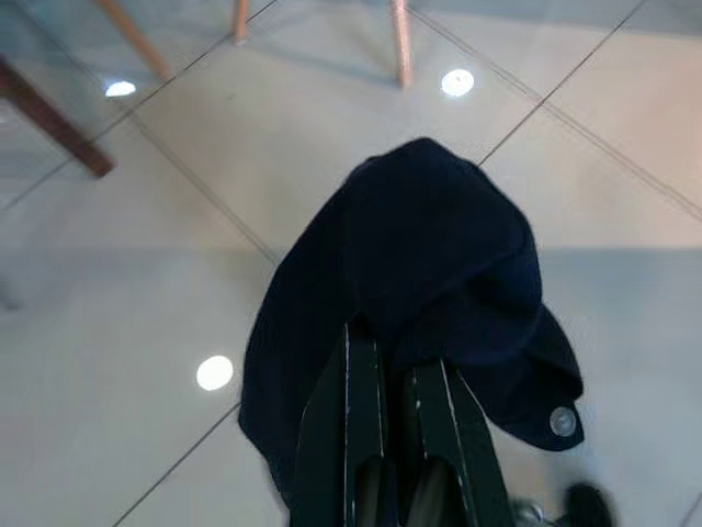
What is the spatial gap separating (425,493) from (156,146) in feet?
3.129

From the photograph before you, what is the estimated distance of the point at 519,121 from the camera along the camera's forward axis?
0.889 m

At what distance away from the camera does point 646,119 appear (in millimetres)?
859

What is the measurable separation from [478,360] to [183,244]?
84.1cm

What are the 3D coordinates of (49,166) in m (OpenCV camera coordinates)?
(-0.639, -0.195, 0.921)

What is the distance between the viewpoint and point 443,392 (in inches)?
2.98

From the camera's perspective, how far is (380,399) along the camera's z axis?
75mm

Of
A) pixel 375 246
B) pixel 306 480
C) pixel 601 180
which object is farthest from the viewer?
pixel 601 180

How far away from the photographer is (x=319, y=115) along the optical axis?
0.906 meters

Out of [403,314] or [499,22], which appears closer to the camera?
[403,314]

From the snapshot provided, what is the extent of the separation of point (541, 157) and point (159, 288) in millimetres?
764

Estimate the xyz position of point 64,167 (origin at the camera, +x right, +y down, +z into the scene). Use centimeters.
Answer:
(-58.3, -18.5, 88.2)

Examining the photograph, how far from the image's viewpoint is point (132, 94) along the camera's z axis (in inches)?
37.41

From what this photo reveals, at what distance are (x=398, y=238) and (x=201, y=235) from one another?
814mm

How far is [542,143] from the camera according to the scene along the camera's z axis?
2.794ft

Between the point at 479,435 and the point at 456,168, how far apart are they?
2.63 inches

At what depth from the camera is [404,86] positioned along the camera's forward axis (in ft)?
2.993

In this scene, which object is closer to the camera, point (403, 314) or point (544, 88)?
point (403, 314)

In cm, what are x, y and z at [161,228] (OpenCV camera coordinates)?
(-37.7, -6.1, 85.9)

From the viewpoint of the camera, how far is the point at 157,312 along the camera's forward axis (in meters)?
0.828

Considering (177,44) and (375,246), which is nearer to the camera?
(375,246)

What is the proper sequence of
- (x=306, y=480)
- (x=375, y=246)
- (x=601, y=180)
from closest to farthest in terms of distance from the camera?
(x=306, y=480)
(x=375, y=246)
(x=601, y=180)

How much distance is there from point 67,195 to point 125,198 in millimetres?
117
